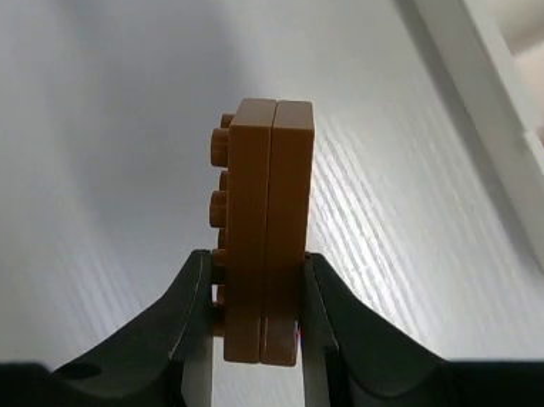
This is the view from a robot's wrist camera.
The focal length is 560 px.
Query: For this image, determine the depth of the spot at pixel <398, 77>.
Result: About 242 millimeters from the camera.
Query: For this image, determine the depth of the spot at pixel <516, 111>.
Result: About 185 millimeters from the camera.
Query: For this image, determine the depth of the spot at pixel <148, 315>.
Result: About 100 millimeters from the camera.
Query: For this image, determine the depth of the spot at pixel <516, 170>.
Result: About 217 millimeters from the camera.
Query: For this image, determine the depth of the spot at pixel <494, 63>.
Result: About 183 millimeters from the camera.
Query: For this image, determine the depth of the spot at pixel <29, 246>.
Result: About 249 millimeters from the camera.
